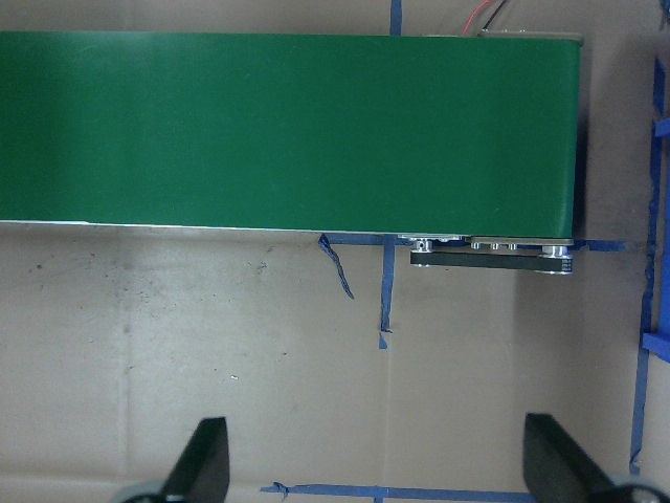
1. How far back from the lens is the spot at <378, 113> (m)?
0.375 metres or so.
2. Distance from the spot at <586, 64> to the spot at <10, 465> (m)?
I'd say 0.667 metres.
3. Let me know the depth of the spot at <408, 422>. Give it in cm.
46.2 centimetres.
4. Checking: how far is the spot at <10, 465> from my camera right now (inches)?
18.7 inches or so.
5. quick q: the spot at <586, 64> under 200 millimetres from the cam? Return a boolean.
False
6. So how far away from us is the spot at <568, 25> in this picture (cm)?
Looks like 43.5 centimetres.
